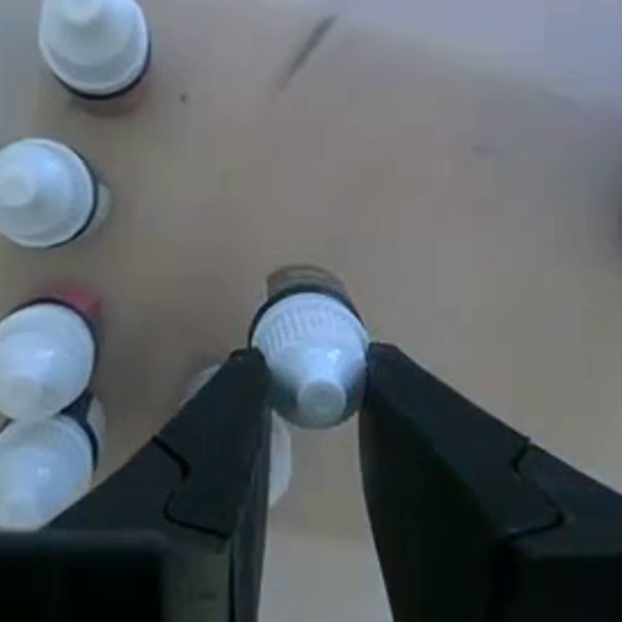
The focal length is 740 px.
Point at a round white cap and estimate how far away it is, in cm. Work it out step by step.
Location: (40, 186)
Edges: (0, 231), (76, 155)
Apparent size = sqrt((76 - 0)^2 + (231 - 155)^2) = 107 px
Actual size ≈ 1.7 cm
Distance = focal length * actual size / apparent size = 740 * 1.7 / 107 = 11.8 cm
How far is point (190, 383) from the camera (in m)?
0.158
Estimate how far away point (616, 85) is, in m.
0.168
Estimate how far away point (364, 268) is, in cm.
16.1
